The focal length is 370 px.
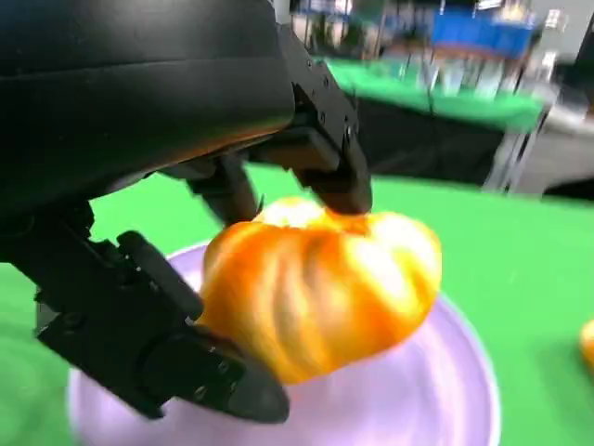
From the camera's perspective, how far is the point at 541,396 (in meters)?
0.196

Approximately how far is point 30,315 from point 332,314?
0.625 feet

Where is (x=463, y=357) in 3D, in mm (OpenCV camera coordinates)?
(87, 72, 196)

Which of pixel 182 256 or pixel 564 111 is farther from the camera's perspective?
pixel 564 111

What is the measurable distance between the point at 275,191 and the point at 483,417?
1.028 ft

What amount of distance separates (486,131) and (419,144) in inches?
6.10

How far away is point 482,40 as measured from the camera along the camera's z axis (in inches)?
33.78

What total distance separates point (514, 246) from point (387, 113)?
562 mm

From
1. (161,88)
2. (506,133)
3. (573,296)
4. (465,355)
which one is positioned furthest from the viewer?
(506,133)

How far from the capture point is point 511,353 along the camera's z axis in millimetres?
223

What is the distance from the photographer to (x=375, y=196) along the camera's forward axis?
44.8 centimetres

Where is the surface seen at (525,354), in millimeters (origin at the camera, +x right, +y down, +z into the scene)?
(139, 81, 224)

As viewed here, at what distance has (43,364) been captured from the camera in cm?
18.0

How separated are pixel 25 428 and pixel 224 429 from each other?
8.2 centimetres

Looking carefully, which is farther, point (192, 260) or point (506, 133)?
point (506, 133)

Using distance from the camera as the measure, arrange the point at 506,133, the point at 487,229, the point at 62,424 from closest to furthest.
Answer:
the point at 62,424, the point at 487,229, the point at 506,133

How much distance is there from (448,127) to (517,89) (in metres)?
0.276

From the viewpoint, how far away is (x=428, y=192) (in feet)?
1.582

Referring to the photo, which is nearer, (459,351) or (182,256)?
(459,351)

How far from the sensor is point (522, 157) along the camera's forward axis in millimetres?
872

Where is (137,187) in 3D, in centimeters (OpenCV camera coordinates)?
(-18.0, -4.1, 40.1)

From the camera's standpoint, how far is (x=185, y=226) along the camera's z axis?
0.331 m

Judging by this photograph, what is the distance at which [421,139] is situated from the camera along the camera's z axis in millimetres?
871
